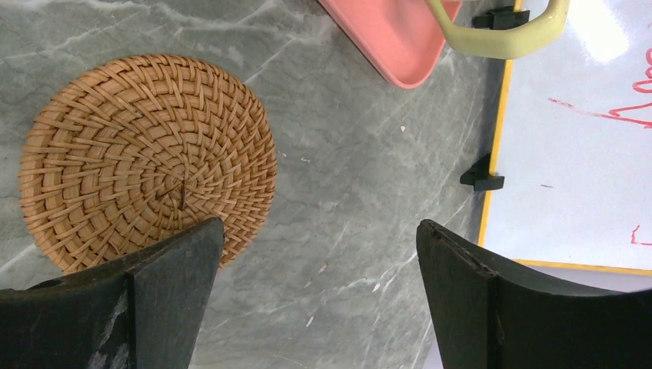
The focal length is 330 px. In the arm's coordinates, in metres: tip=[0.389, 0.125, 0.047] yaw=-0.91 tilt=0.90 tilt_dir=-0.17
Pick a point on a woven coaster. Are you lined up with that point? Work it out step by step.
Woven coaster: at (148, 159)
Where the gripper would land, going straight down: (274, 203)
Gap right in the picture ≈ -0.057 m
Gap up in the picture ≈ 0.036 m
Picture right, in the arm's axes = (cos(yaw), sin(yaw)) = (cos(-0.91), sin(-0.91)) = (0.614, -0.790)
Picture up, in the arm's axes = (-sin(yaw), cos(yaw)) = (0.790, 0.614)
Move = gap right × picture right + gap up × picture up = -0.057 × (0.614, -0.790) + 0.036 × (0.790, 0.614) = (-0.007, 0.067) m
Target = tip + move = (0.389, 0.125) + (-0.007, 0.067) = (0.382, 0.192) m
Distance to move = √((-0.007)² + 0.067²) = 0.067 m
Lined up (within 0.02 m)? 0.067 ≥ 0.02, so no
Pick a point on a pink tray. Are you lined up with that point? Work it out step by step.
Pink tray: at (392, 30)
Where the gripper would land, going straight down: (274, 203)
Gap right in the picture ≈ 0.093 m
Gap up in the picture ≈ 0.091 m
Picture right, in the arm's axes = (cos(yaw), sin(yaw)) = (cos(-0.91), sin(-0.91)) = (0.614, -0.790)
Picture up, in the arm's axes = (-sin(yaw), cos(yaw)) = (0.790, 0.614)
Move = gap right × picture right + gap up × picture up = 0.093 × (0.614, -0.790) + 0.091 × (0.790, 0.614) = (0.129, -0.018) m
Target = tip + move = (0.389, 0.125) + (0.129, -0.018) = (0.518, 0.107) m
Distance to move = √(0.129² + (-0.018)²) = 0.130 m
Lined up (within 0.02 m)? 0.130 ≥ 0.02, so no
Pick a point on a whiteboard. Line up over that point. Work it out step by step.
Whiteboard: at (569, 211)
Where the gripper would land, going straight down: (274, 203)
Gap right in the picture ≈ 0.307 m
Gap up in the picture ≈ -0.069 m
Picture right, in the arm's axes = (cos(yaw), sin(yaw)) = (cos(-0.91), sin(-0.91)) = (0.614, -0.790)
Picture up, in the arm's axes = (-sin(yaw), cos(yaw)) = (0.790, 0.614)
Move = gap right × picture right + gap up × picture up = 0.307 × (0.614, -0.790) + (-0.069) × (0.790, 0.614) = (0.134, -0.285) m
Target = tip + move = (0.389, 0.125) + (0.134, -0.285) = (0.523, -0.160) m
Distance to move = √(0.134² + (-0.285)²) = 0.315 m
Already lined up (within 0.02 m)? 0.315 ≥ 0.02, so no
